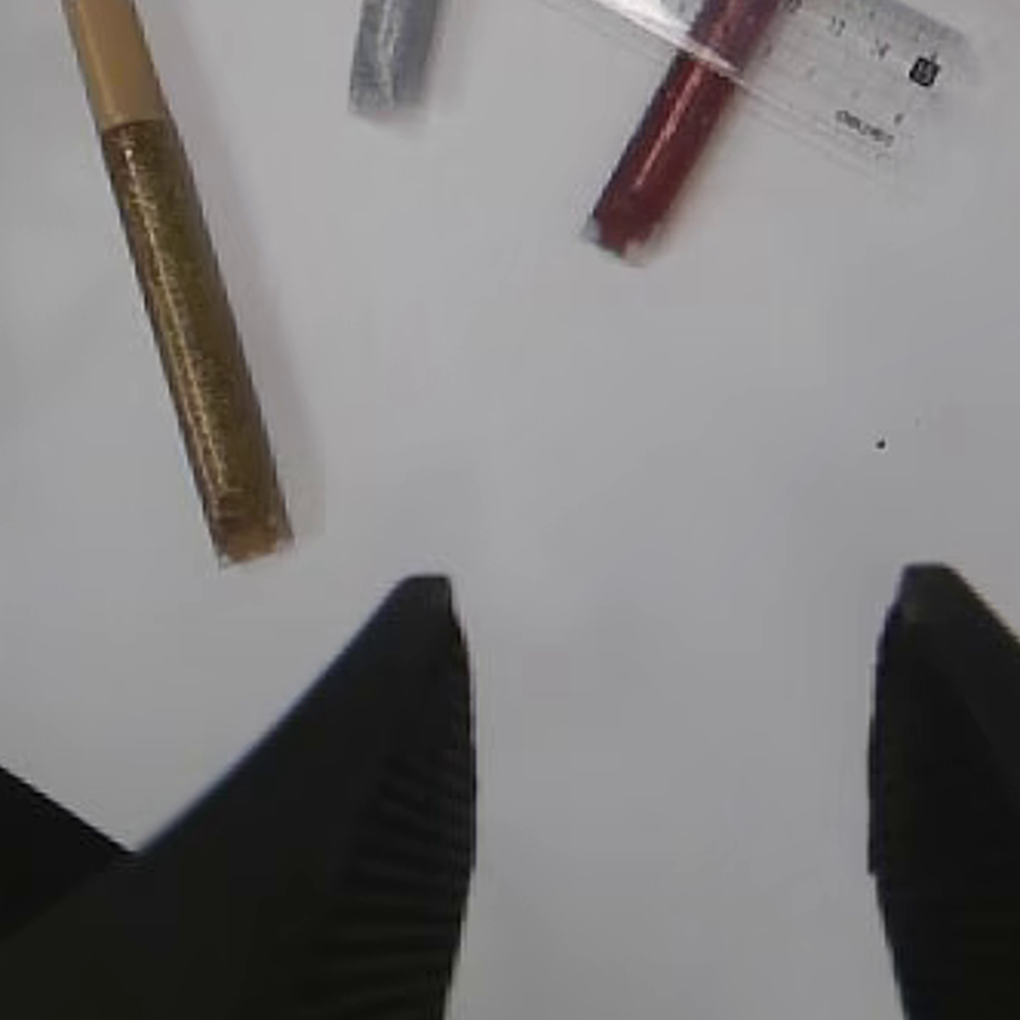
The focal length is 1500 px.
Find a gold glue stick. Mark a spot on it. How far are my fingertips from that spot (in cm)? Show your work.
Where the fingertips would meet: at (662, 616), depth ≈ 12.1 cm
Gold glue stick: at (210, 379), depth ≈ 32.4 cm
Forward = object depth - fingertip depth = 32.4 - 12.1 = 20.3 cm
Right of the fingertips ≈ -9.9 cm
Down from the fingertips ≈ -0.8 cm
Total distance = sqrt(forward^2 + right^2 + down^2) = sqrt(20.3^2 + (-9.9)^2 + (-0.8)^2) = 22.6 cm
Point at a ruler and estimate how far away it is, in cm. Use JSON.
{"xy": [849, 72], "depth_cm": 30.3}
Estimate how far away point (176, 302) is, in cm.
32.5
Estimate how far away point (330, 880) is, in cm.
7.7
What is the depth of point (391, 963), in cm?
9.2
